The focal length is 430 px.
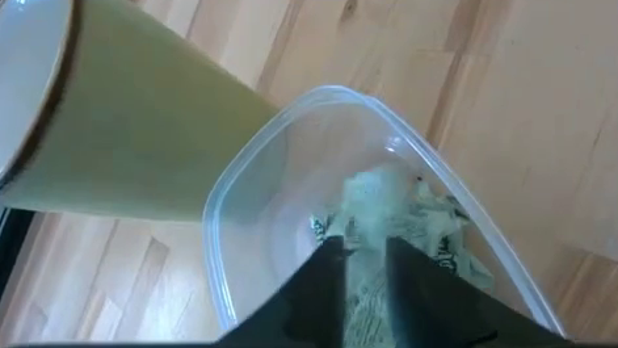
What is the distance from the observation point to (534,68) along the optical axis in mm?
159

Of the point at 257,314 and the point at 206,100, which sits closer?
the point at 257,314

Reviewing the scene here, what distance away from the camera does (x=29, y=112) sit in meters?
0.154

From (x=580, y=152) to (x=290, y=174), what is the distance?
0.130 meters

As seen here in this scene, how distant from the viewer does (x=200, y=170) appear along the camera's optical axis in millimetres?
184

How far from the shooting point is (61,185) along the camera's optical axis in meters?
0.147

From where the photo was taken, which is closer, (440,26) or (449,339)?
(449,339)

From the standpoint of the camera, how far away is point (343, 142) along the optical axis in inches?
8.10

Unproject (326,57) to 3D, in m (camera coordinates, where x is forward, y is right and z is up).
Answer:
(0.227, 0.009, 0.062)

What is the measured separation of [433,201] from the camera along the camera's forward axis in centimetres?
16.1

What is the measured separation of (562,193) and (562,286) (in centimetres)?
3.2

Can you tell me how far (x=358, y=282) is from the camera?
0.514ft

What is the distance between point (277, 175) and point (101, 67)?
101mm

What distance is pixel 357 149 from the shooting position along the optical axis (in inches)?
7.85

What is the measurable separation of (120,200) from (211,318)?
0.309 ft

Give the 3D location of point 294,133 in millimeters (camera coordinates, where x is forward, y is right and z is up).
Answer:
(226, -7, 21)

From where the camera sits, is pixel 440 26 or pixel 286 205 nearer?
pixel 440 26
